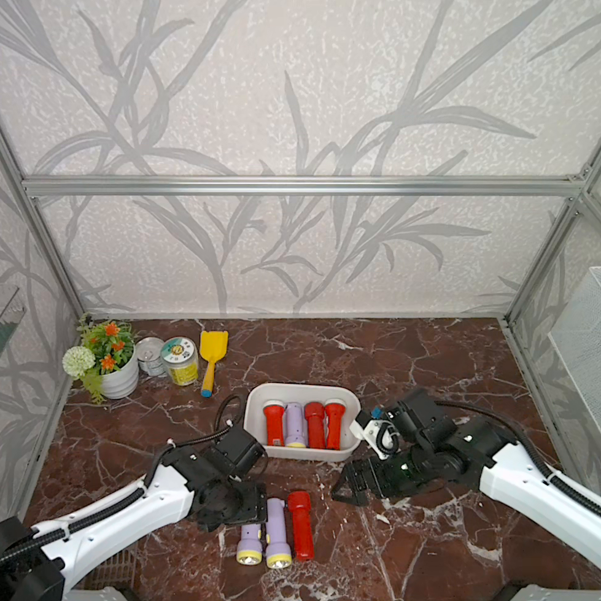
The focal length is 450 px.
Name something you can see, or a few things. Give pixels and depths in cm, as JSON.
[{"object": "green yellow labelled can", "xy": [180, 354], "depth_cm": 104.4}, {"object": "potted orange flower plant", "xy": [106, 361], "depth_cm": 96.9}, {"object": "yellow toy shovel", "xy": [213, 344], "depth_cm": 116.1}, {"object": "silver tin can", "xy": [153, 360], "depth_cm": 107.1}]
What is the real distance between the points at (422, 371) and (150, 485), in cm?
77.9
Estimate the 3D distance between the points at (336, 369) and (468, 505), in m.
0.42
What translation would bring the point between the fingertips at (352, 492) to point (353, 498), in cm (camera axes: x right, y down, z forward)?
-1.2, -1.7, -8.7
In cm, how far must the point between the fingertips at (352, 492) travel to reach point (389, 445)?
11.8
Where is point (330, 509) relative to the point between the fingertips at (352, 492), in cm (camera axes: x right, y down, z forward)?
-2.3, 7.3, 13.0
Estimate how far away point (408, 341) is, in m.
1.19
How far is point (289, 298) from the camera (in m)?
1.23
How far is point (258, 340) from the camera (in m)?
1.20
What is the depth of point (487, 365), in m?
1.14
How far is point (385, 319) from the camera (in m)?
1.24
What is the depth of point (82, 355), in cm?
94.0
